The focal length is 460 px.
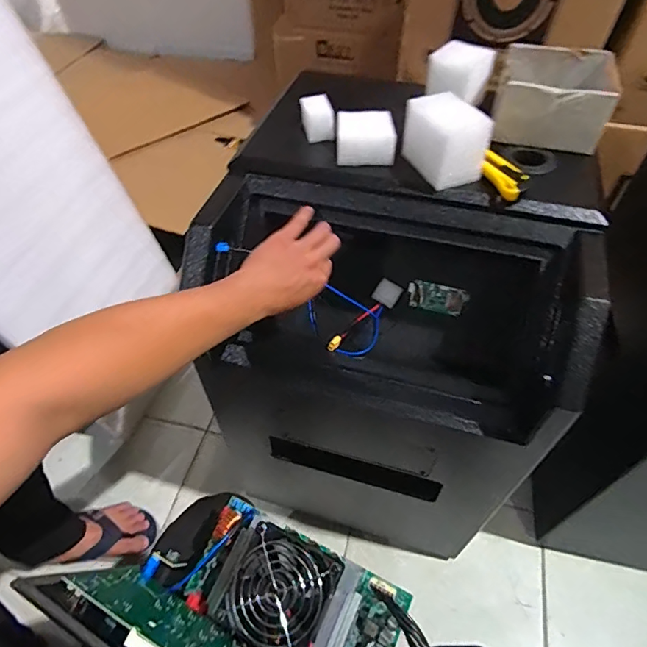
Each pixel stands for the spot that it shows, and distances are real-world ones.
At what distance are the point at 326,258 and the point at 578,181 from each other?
1.061 ft

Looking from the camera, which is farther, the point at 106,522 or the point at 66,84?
the point at 66,84

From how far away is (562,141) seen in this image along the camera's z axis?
57.5cm

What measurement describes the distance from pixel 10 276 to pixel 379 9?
3.770 ft

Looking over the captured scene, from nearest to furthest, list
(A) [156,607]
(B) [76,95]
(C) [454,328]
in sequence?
1. (A) [156,607]
2. (C) [454,328]
3. (B) [76,95]

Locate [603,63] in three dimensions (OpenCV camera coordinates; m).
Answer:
(0.363, -0.337, 0.601)

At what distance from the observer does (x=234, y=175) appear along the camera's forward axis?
1.956ft

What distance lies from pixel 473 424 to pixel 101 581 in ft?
1.354

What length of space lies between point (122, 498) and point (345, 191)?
2.941ft

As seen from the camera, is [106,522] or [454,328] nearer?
[454,328]

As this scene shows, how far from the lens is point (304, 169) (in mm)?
585

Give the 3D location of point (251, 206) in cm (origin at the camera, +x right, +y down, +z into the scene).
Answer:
(-9.3, -15.1, 60.2)

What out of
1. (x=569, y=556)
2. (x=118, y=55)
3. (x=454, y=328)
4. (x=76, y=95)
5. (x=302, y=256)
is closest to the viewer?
(x=302, y=256)

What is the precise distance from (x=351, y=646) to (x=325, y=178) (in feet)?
1.625

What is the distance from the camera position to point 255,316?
514 mm

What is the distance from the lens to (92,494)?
1092 millimetres

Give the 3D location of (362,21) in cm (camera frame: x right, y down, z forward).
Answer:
(10.9, -85.0, 130.6)

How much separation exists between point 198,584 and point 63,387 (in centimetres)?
24.6

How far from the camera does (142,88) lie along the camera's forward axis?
1.705 metres

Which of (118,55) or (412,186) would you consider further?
(118,55)

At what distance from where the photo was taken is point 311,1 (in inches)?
50.15

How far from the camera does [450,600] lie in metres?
0.923

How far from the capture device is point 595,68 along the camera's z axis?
1.990ft
